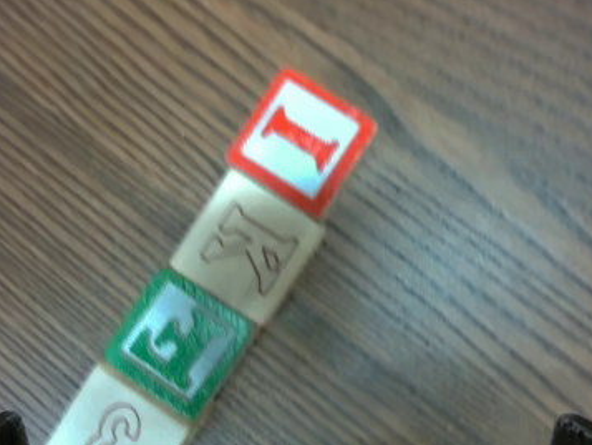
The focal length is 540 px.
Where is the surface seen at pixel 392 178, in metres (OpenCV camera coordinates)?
(0.030, -0.014, 0.168)

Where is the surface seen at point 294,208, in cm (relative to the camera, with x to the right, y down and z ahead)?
(0.0, -0.4, 13.8)

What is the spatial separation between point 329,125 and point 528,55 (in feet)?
0.25

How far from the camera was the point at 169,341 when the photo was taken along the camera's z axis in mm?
136

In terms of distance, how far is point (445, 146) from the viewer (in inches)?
6.64

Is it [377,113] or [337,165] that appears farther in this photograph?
[377,113]

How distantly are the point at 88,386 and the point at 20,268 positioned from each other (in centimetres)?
5.7

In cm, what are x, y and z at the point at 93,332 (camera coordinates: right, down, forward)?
(-6.4, 3.5, 16.8)

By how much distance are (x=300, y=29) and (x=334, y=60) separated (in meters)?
0.01

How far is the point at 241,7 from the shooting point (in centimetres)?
17.6

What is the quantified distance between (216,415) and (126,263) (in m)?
0.06

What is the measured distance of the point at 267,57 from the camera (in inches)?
6.86

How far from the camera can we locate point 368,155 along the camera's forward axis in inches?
6.67

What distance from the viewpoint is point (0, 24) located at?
0.588ft

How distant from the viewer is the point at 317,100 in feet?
0.46

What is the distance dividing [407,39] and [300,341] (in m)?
0.10

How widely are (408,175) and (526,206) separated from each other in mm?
37

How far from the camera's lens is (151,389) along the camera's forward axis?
0.443 ft

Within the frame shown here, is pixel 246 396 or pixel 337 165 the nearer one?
pixel 337 165

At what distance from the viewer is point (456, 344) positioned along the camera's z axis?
6.40 inches

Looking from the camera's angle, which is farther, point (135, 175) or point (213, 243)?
point (135, 175)
